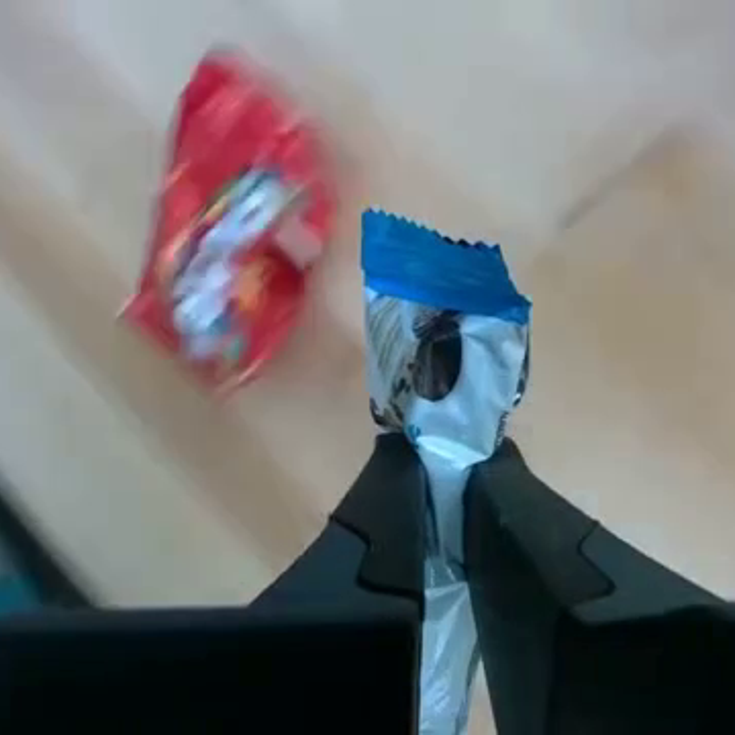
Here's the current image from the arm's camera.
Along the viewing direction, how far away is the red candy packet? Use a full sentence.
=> In this image, the depth of the red candy packet is roughly 6.6 in.
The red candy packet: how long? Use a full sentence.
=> At full length, the red candy packet measures close to 3.0 in.
